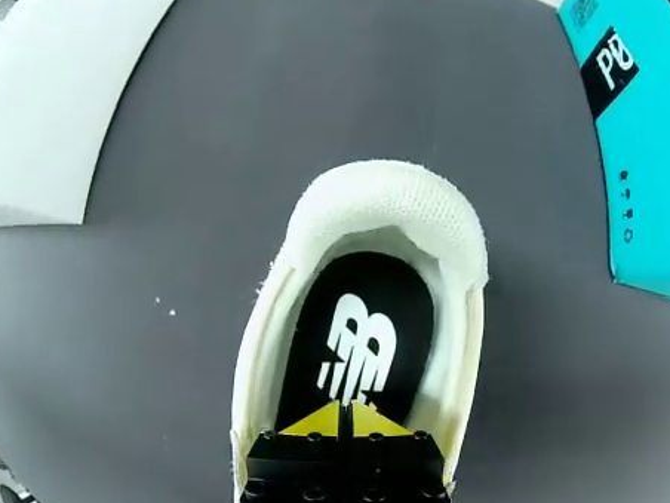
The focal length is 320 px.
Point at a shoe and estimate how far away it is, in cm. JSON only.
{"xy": [366, 315], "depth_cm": 12.9}
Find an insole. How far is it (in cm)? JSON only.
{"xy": [360, 347], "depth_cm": 13.0}
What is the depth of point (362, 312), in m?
0.129
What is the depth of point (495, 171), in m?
0.170
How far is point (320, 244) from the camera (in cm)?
8.1
